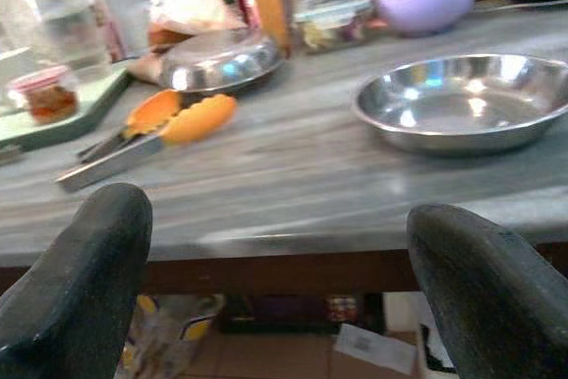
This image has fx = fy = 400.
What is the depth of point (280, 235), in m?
0.28
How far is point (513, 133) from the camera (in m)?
0.26
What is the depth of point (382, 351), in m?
0.94
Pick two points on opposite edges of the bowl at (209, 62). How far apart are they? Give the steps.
Real size ≈ 16.7 cm
Edges: (162, 68), (280, 55)
Size in the image = √((280 - 162)² + (68 - 55)²) = 119 px
